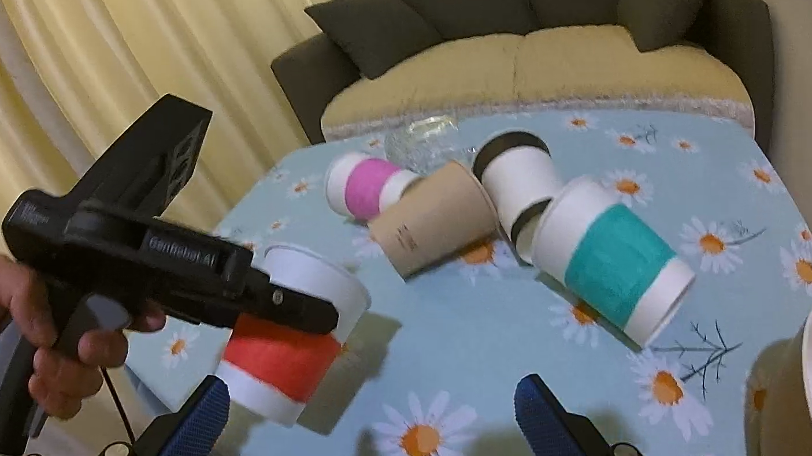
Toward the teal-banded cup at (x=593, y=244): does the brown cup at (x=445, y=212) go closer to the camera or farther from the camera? closer
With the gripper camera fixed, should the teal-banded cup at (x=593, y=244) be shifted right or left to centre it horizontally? left
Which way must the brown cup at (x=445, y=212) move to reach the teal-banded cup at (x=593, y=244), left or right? right
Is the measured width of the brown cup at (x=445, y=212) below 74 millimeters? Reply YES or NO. YES
